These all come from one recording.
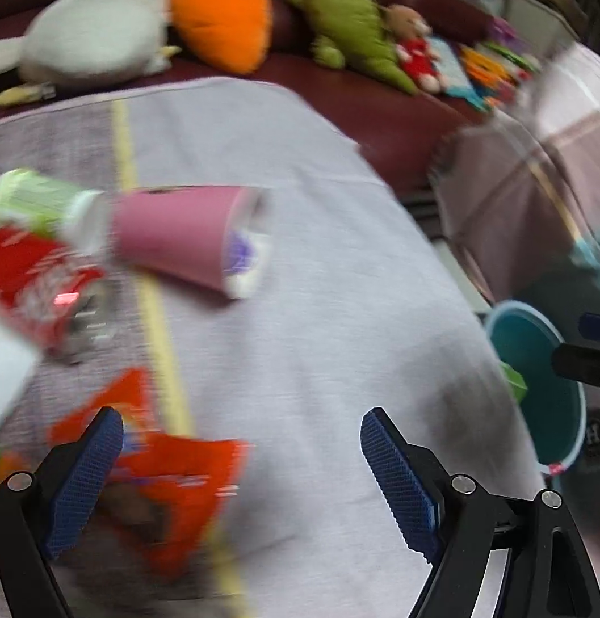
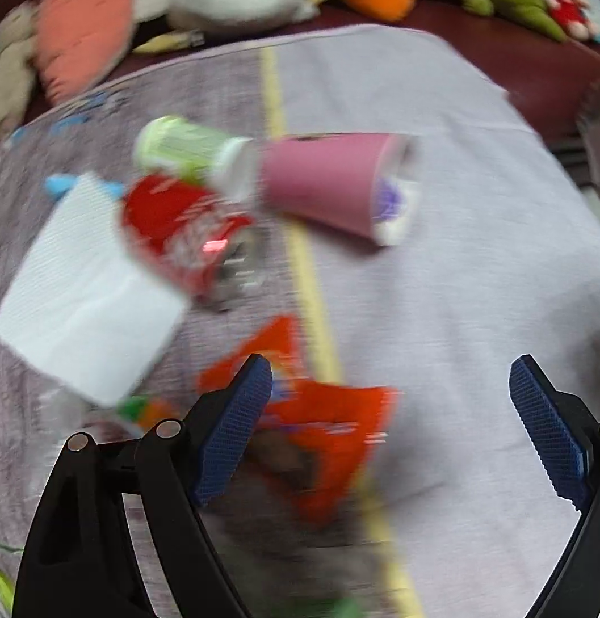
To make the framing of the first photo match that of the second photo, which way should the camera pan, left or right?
left
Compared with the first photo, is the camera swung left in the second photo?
yes
